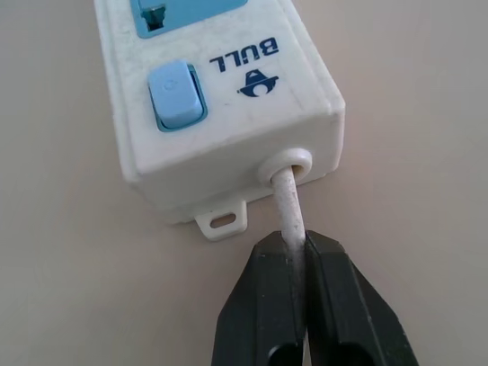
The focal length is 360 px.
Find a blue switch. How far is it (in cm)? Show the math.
Location: (179, 103)
Edge pixels: (153, 101), (199, 89)
Apparent size = √((199 - 153)² + (101 - 89)²) = 48 px
True size ≈ 1.2 cm
Distance = focal length × true size / apparent size = 360 × 1.2 / 48 = 9.0 cm
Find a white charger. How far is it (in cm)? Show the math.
Location: (226, 99)
Edge pixels: (115, 126), (338, 90)
Apparent size = √((338 - 115)² + (126 - 90)²) = 226 px
True size ≈ 6.0 cm
Distance = focal length × true size / apparent size = 360 × 6.0 / 226 = 9.6 cm
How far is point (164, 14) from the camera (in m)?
0.11
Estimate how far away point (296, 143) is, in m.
0.09
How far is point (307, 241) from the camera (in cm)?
8.7
